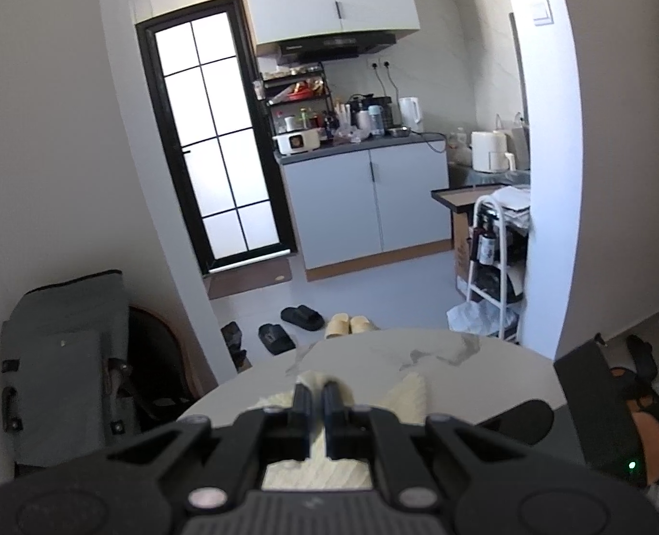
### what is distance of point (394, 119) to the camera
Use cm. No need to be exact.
220cm

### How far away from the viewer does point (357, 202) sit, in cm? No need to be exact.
207cm

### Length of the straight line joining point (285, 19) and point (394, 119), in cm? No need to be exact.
95cm

